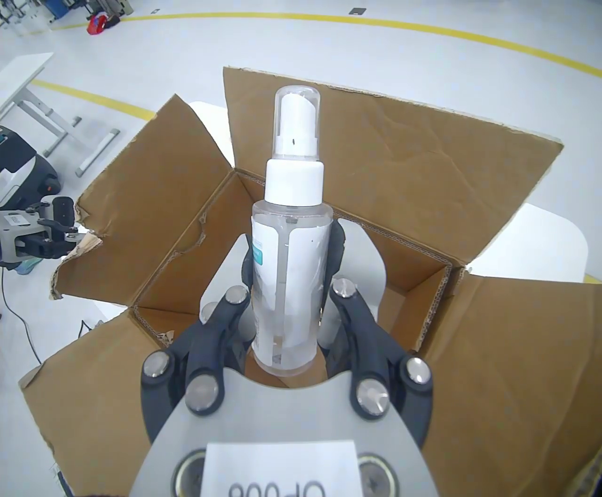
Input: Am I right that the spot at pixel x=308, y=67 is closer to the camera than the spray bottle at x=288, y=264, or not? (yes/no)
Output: no
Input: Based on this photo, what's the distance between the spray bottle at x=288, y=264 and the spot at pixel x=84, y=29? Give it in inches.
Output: about 217.1in
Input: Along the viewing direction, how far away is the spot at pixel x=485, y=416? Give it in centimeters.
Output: about 13.2cm
